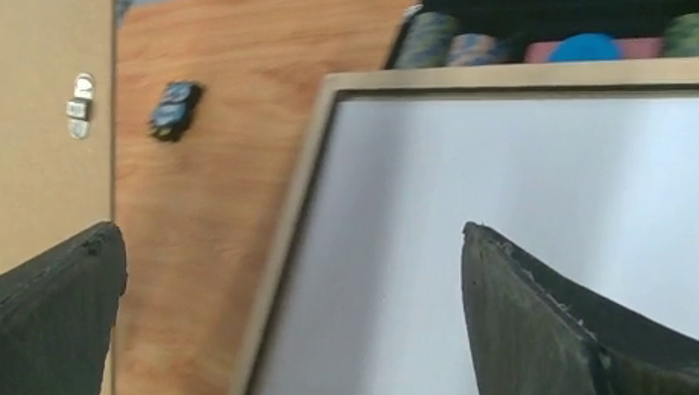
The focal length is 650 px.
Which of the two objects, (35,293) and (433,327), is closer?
(35,293)

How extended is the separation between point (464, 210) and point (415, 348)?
0.291ft

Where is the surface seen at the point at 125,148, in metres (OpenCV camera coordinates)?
(-0.267, -0.059, 0.758)

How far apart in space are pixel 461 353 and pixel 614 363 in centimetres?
31.6

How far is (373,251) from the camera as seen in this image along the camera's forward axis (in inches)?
17.23

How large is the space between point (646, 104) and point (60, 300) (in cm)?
33.3

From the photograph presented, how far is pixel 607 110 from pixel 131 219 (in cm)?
49.7

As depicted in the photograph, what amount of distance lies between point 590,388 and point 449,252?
330 millimetres

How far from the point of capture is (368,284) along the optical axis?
0.432 meters

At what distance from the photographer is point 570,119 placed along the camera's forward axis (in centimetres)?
38.2

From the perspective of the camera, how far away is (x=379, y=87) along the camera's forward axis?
1.539 ft

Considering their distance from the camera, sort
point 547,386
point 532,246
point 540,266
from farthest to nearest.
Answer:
1. point 532,246
2. point 540,266
3. point 547,386

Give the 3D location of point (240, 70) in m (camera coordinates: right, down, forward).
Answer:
(-0.117, -0.136, 0.689)

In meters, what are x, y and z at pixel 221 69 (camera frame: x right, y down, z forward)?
(-0.144, -0.143, 0.714)

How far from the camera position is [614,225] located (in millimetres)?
345

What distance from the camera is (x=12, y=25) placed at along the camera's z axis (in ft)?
0.758

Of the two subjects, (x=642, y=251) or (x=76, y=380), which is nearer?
(x=76, y=380)

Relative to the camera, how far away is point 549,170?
1.248 ft

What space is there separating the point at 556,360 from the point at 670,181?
284 mm

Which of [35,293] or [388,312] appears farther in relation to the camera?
[388,312]

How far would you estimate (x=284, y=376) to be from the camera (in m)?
0.444

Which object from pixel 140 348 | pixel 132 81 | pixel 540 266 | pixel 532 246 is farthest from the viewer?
pixel 132 81

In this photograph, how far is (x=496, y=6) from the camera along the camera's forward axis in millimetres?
475
